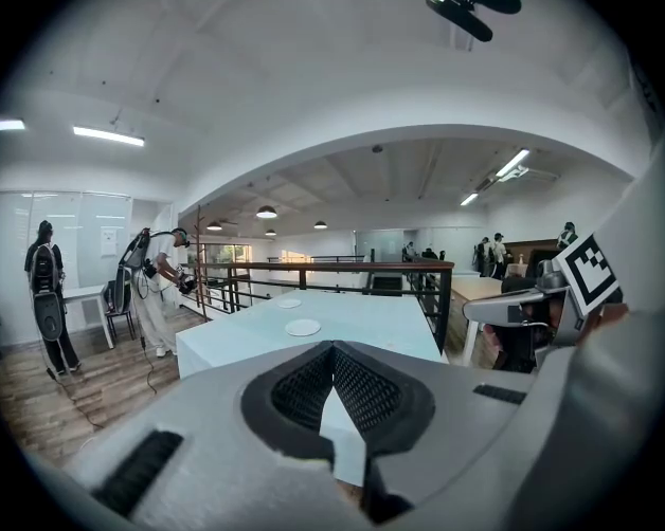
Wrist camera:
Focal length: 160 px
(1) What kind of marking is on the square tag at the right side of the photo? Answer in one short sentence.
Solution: It has a blocky black and white pattern, like a printed code marker.
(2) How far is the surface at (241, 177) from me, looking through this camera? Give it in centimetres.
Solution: Judging by eye, the surface at (241, 177) is 177cm from the camera.
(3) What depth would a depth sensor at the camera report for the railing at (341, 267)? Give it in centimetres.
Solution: The range from the camera to the railing at (341, 267) is 136cm.
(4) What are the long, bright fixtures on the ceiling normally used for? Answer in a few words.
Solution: Lighting the room
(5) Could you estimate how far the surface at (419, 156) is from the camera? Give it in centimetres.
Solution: Seen from the camera, the surface at (419, 156) lies at a depth of 335cm.
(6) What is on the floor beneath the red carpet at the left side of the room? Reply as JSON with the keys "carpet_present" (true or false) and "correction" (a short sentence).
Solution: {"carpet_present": false, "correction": "There is no red carpet there; the floor on the left has a brownish wood-plank look."}
